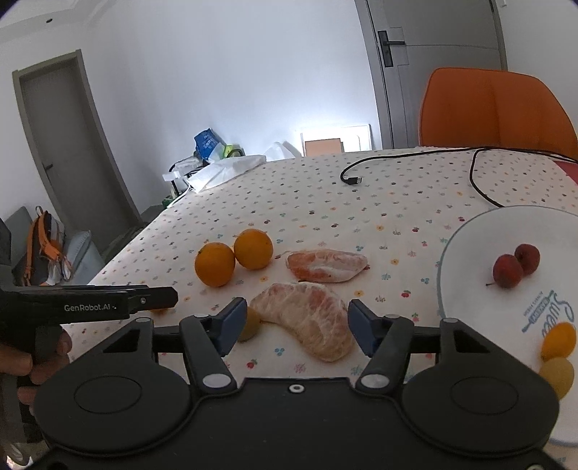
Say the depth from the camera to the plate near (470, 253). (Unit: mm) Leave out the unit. 168
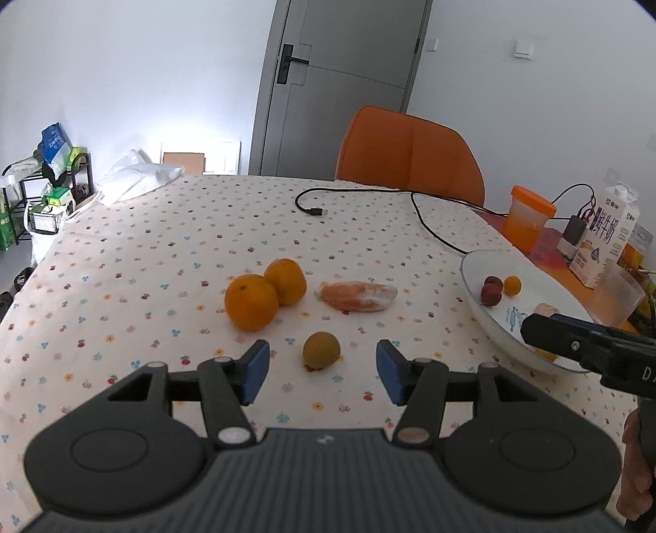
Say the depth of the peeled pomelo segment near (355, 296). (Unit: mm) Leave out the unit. 262
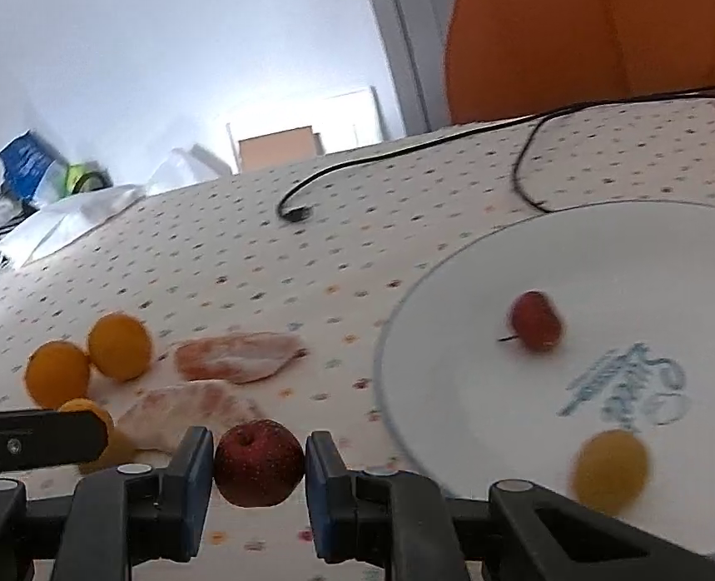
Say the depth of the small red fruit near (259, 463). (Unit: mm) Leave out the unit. 120
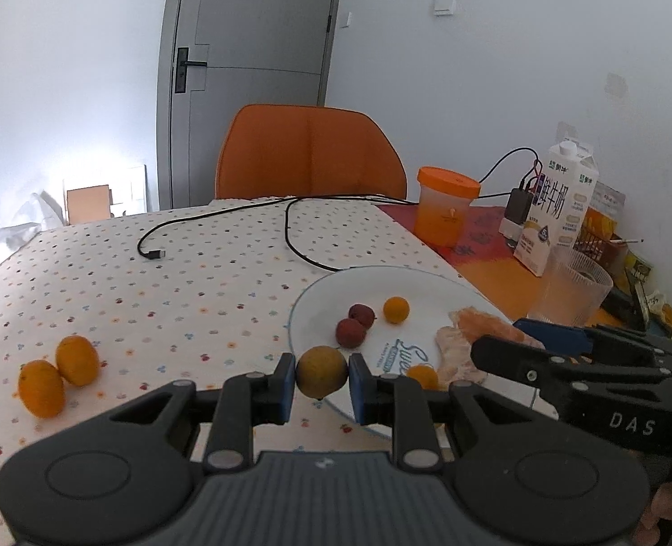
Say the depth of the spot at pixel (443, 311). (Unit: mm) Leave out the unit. 319
